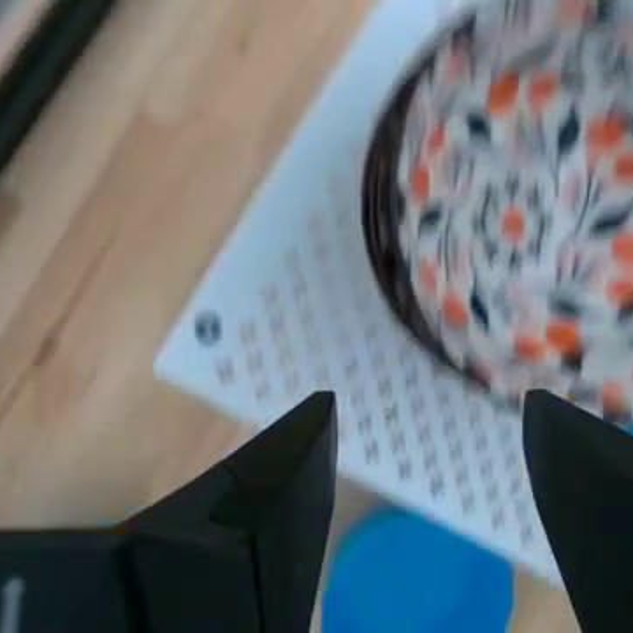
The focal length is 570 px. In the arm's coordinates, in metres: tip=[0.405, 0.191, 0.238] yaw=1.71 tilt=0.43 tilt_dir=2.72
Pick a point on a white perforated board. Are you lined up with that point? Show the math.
White perforated board: at (285, 333)
Spot straight below the gripper: (340, 375)
Offset right in the picture ≈ -0.021 m
Offset up in the picture ≈ 0.016 m
Picture right, in the arm's axes = (cos(yaw), sin(yaw)) = (cos(1.71), sin(1.71)) = (-0.139, 0.990)
Picture up, in the arm's axes = (-sin(yaw), cos(yaw)) = (-0.990, -0.139)
Move = offset right × picture right + offset up × picture up = -0.021 × (-0.139, 0.990) + 0.016 × (-0.990, -0.139) = (-0.013, -0.023) m
Target = tip + move = (0.405, 0.191) + (-0.013, -0.023) = (0.392, 0.168) m
Distance to move = √((-0.013)² + (-0.023)²) = 0.026 m
Lined up (within 0.02 m)? 0.026 ≥ 0.02, so no
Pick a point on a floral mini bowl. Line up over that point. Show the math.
Floral mini bowl: at (567, 185)
Spot straight below the gripper: (340, 375)
Offset right in the picture ≈ 0.063 m
Offset up in the picture ≈ 0.063 m
Picture right, in the arm's axes = (cos(yaw), sin(yaw)) = (cos(1.71), sin(1.71)) = (-0.139, 0.990)
Picture up, in the arm's axes = (-sin(yaw), cos(yaw)) = (-0.990, -0.139)
Move = offset right × picture right + offset up × picture up = 0.063 × (-0.139, 0.990) + 0.063 × (-0.990, -0.139) = (-0.071, 0.054) m
Target = tip + move = (0.405, 0.191) + (-0.071, 0.054) = (0.334, 0.245) m
Distance to move = √((-0.071)² + 0.054²) = 0.089 m
Lined up to begin with (within 0.02 m)? 0.089 ≥ 0.02, so no
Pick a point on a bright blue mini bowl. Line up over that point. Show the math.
Bright blue mini bowl: at (415, 582)
Spot straight below the gripper: (340, 375)
Offset right in the picture ≈ 0.072 m
Offset up in the picture ≈ -0.149 m
Picture right, in the arm's axes = (cos(yaw), sin(yaw)) = (cos(1.71), sin(1.71)) = (-0.139, 0.990)
Picture up, in the arm's axes = (-sin(yaw), cos(yaw)) = (-0.990, -0.139)
Move = offset right × picture right + offset up × picture up = 0.072 × (-0.139, 0.990) + (-0.149) × (-0.990, -0.139) = (0.138, 0.092) m
Target = tip + move = (0.405, 0.191) + (0.138, 0.092) = (0.543, 0.283) m
Distance to move = √(0.138² + 0.092²) = 0.166 m
Lined up to begin with (within 0.02 m)? 0.166 ≥ 0.02, so no
